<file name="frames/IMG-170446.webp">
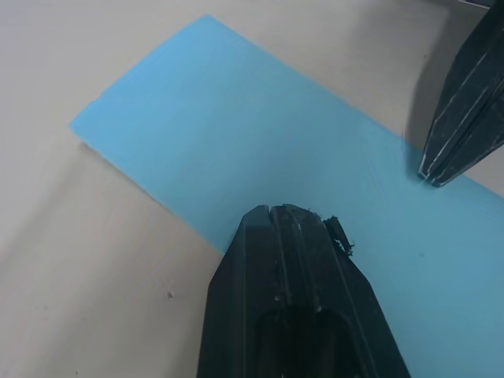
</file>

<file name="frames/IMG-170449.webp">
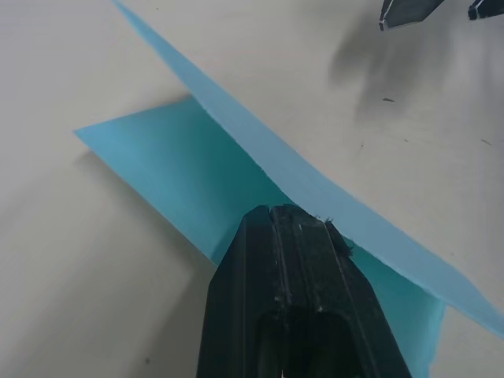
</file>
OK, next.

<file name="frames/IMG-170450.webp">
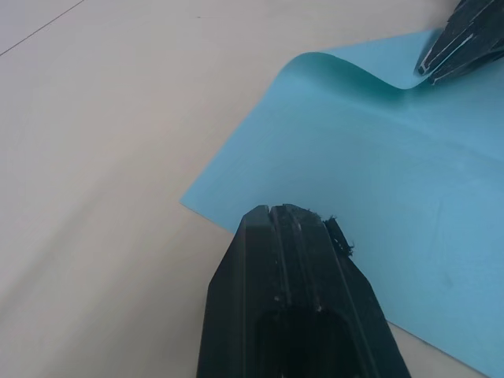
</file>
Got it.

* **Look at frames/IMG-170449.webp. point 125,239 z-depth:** 4.2 inches
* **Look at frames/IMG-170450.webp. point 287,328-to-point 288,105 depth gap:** 3.1 inches
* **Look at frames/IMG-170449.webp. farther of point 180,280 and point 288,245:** point 180,280
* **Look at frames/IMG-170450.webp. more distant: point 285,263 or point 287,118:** point 287,118
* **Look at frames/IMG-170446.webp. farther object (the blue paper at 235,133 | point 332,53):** point 332,53
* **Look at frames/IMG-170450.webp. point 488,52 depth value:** 4.2 inches
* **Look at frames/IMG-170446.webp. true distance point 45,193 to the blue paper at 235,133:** 2.8 inches
